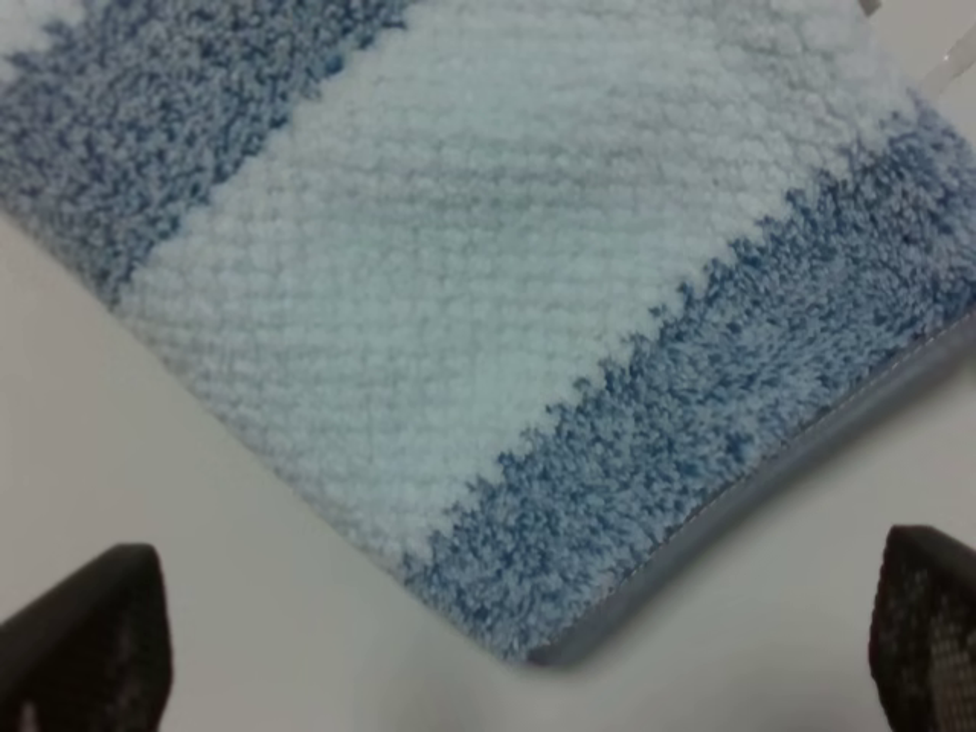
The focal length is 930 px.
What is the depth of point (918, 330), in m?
0.21
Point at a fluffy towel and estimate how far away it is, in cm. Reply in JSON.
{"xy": [516, 273], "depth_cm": 21.2}
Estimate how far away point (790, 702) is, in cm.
25.4
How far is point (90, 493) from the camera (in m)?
0.25
